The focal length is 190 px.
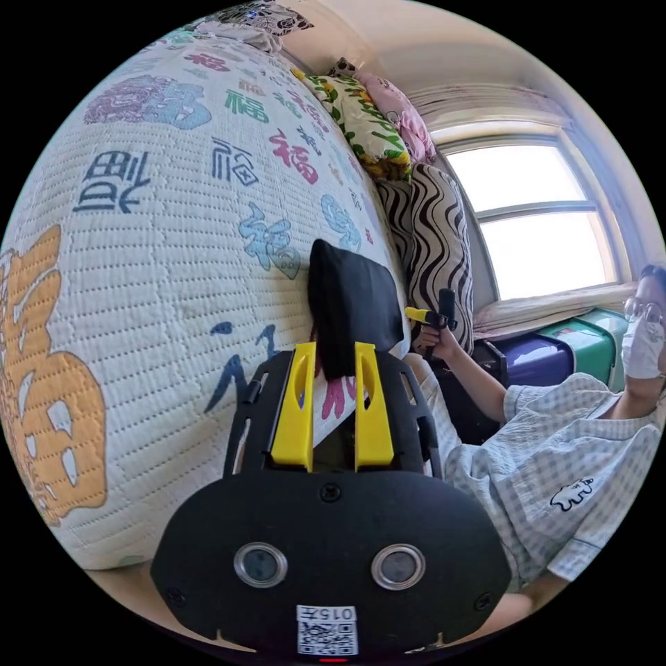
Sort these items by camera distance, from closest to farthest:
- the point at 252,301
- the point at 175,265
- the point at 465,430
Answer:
the point at 175,265
the point at 252,301
the point at 465,430

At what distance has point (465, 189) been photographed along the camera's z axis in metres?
1.195

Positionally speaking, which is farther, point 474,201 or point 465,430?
point 474,201

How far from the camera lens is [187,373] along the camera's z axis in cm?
12.3

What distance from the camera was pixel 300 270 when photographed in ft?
0.855

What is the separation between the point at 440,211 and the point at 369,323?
36.94 inches

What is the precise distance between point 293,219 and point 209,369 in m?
0.236

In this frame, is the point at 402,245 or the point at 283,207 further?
the point at 402,245

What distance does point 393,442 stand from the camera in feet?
0.215

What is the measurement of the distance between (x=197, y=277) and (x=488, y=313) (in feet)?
4.880

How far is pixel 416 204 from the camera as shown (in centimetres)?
85.3

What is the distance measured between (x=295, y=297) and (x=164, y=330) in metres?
0.160

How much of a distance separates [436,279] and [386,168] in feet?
2.914

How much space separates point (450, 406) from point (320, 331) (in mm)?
825

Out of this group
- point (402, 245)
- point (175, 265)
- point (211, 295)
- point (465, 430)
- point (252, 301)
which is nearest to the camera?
point (175, 265)

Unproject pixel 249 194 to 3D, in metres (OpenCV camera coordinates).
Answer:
(-0.106, -0.177, 0.184)

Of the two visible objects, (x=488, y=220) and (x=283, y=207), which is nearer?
(x=283, y=207)

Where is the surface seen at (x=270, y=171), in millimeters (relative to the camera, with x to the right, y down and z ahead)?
(-99, -253, 216)

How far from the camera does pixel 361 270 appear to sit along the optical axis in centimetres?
30.2

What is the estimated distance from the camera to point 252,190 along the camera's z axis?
0.188 m

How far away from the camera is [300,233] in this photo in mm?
267

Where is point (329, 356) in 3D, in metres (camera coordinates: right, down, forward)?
(-0.009, 0.023, 0.266)

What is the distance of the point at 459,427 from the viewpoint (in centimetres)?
77.5
